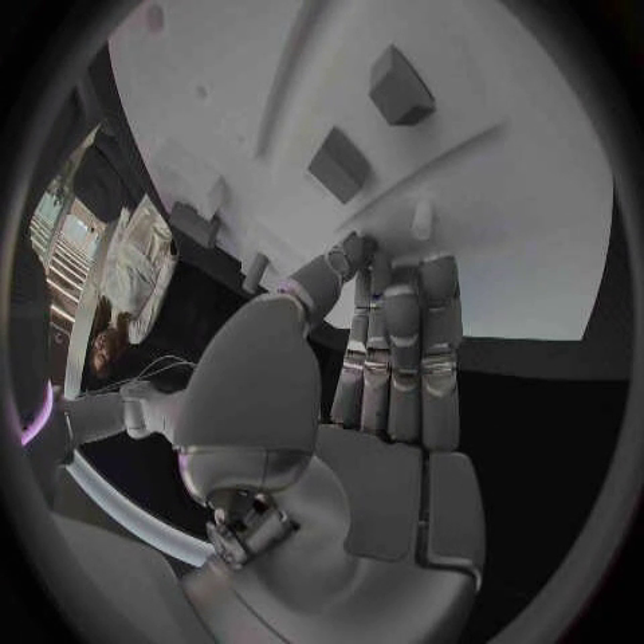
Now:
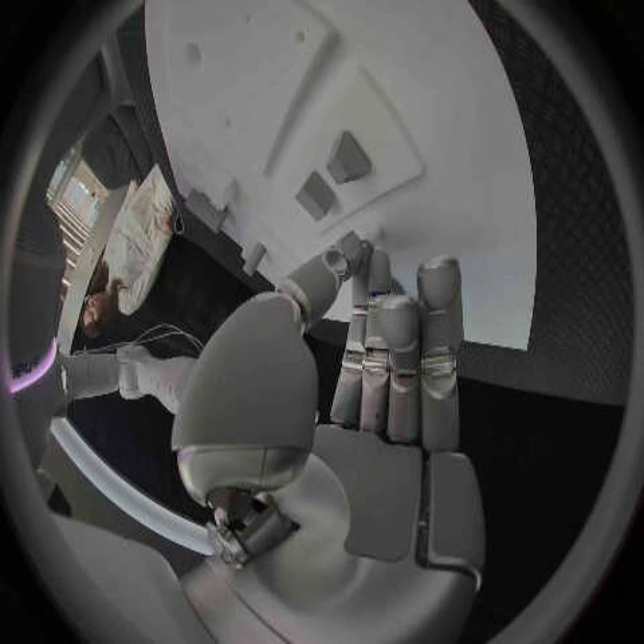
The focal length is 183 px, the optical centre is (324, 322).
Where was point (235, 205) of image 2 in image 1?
[226, 211]
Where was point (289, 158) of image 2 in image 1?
[291, 123]
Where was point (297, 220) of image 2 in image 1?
[306, 214]
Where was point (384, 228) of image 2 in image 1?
[436, 207]
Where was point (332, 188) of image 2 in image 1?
[362, 151]
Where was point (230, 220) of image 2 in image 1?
[223, 231]
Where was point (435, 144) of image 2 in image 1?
[516, 81]
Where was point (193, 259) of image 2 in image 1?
[195, 282]
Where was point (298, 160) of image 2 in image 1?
[307, 117]
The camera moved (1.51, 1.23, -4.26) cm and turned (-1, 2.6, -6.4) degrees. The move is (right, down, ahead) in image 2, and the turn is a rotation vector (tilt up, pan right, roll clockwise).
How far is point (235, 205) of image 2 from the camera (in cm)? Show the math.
In image 1: (226, 211)
Lens distortion: too large to triangulate
Depth ≈ 20.1 cm
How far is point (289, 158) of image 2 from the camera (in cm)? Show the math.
In image 1: (291, 123)
Lens distortion: too large to triangulate
Depth ≈ 11.0 cm
